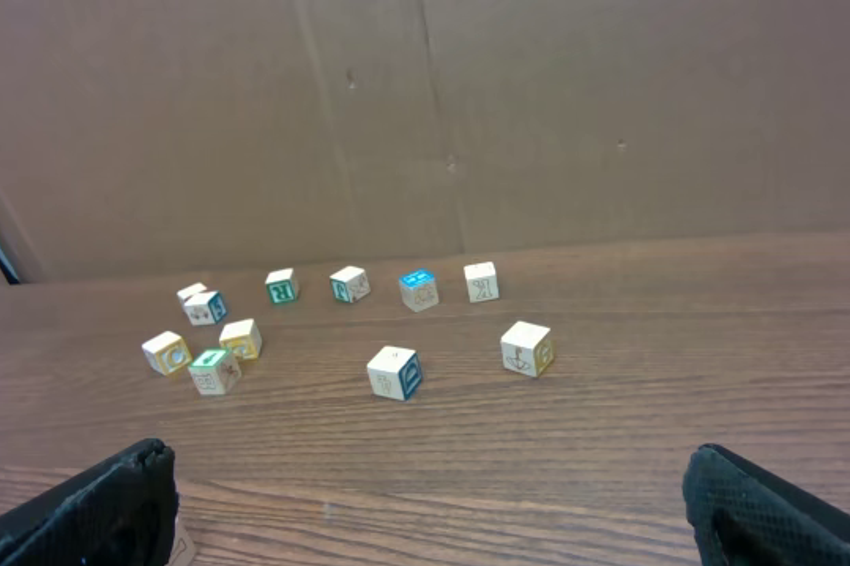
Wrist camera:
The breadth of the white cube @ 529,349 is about 0.042 meters.
